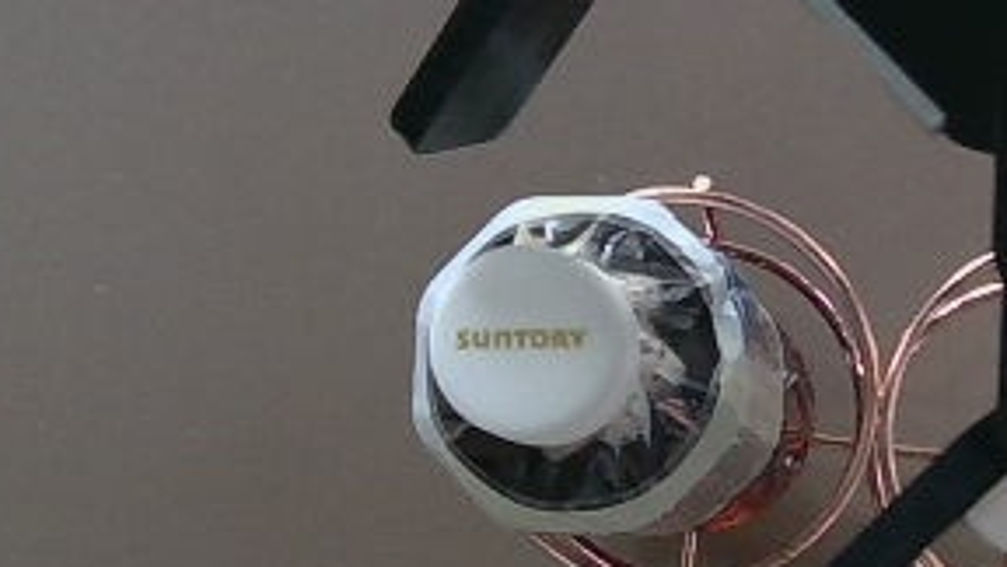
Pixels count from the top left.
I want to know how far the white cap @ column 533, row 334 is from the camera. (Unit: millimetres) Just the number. 250
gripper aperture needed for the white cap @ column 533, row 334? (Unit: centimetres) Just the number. 3.2
